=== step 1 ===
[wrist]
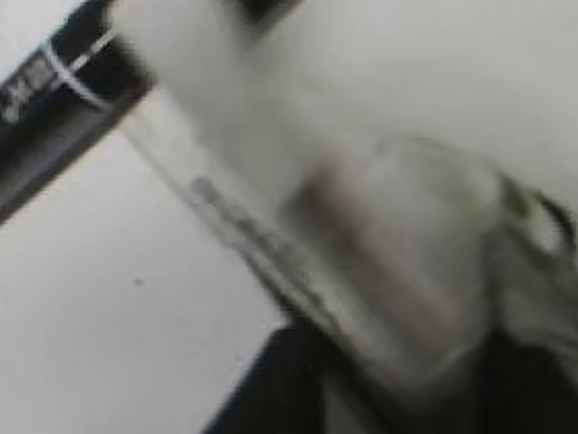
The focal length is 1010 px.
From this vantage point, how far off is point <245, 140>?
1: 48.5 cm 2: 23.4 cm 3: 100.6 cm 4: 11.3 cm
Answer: 4
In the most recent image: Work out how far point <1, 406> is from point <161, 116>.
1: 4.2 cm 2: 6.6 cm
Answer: 1
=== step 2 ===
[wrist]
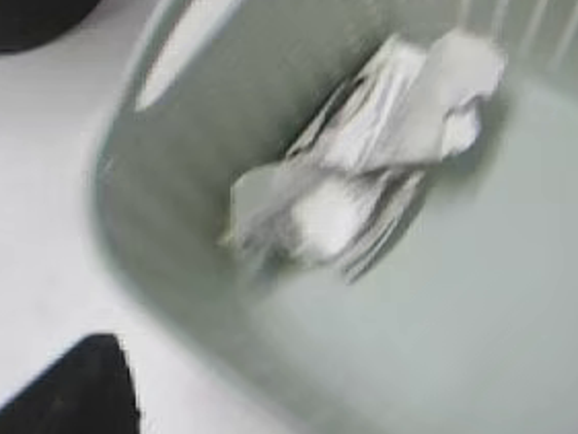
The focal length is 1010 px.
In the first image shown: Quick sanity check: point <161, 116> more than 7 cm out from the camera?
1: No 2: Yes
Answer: 2
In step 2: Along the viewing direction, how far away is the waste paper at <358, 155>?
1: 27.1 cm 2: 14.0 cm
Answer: 1
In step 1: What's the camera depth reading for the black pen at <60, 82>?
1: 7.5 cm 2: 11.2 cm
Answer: 2
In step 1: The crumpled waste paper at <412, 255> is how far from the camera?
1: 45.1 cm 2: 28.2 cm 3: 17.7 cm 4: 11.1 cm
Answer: 4
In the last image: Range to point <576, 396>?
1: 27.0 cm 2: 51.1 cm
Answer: 1
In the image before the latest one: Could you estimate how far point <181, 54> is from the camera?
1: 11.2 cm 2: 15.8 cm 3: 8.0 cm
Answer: 1
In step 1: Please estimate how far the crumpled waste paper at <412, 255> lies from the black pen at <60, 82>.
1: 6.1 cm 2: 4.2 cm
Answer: 2
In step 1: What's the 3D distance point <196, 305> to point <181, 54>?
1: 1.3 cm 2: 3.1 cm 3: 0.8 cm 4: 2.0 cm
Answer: 2
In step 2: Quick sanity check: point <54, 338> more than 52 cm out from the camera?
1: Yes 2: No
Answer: 2
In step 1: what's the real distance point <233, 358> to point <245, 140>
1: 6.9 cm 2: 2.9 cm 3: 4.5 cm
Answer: 2
